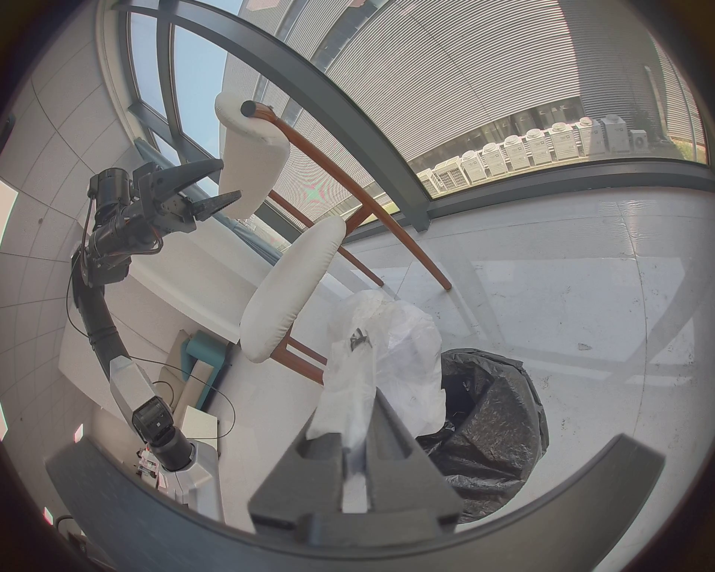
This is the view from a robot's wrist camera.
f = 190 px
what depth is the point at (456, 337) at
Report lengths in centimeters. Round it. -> Approx. 50 centimeters.
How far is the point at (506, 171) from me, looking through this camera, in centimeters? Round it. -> Approx. 57 centimeters.
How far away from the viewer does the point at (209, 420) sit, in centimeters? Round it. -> Approx. 136 centimeters.
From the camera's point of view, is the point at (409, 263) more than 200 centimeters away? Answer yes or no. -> No.
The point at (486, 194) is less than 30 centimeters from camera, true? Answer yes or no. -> No.
